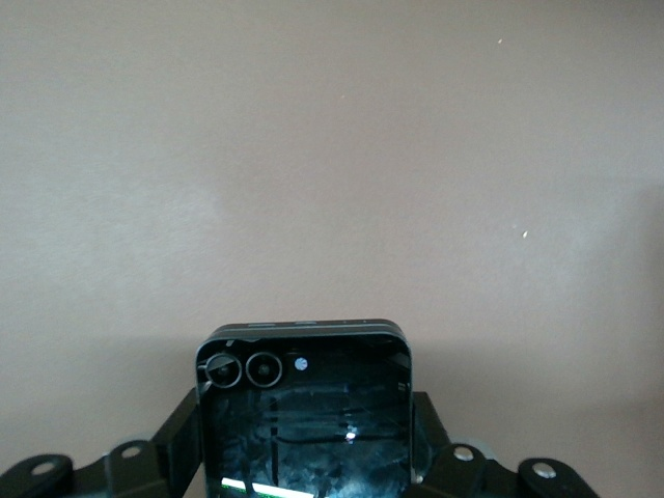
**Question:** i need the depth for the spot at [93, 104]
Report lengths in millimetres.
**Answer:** 209 mm

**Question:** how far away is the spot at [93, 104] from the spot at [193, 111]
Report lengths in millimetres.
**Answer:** 50 mm

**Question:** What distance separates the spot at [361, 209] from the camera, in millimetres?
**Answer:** 237 mm

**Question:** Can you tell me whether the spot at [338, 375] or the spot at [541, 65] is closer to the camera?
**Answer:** the spot at [338, 375]

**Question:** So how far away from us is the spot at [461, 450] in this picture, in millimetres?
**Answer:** 109 mm

